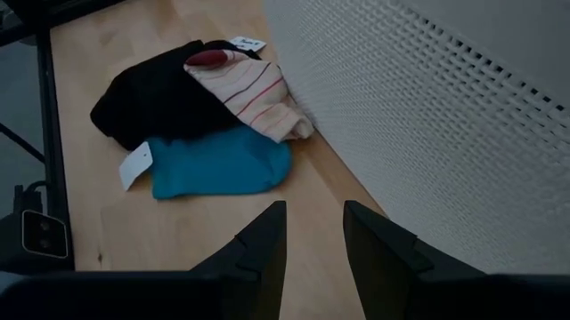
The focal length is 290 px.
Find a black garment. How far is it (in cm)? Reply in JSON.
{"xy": [155, 103], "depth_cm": 31.5}
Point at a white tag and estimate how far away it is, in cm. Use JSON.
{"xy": [137, 163], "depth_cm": 31.8}
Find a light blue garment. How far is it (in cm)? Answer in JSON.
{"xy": [232, 163], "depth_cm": 30.8}
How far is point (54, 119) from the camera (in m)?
0.38
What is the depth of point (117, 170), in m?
0.33
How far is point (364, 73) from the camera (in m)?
0.18
